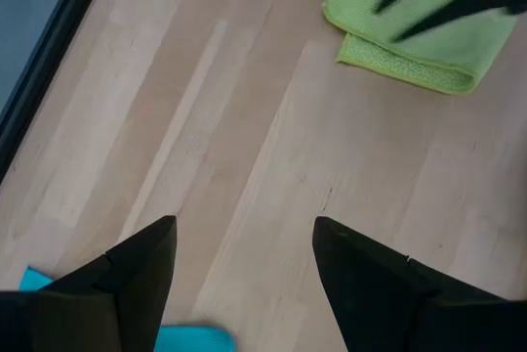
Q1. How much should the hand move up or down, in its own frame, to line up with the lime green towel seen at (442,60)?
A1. up by 6.0 cm

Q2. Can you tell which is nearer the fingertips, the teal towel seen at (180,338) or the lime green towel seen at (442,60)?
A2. teal towel

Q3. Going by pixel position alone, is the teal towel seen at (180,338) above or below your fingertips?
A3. below

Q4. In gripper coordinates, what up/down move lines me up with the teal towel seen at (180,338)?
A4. down by 17.4 cm

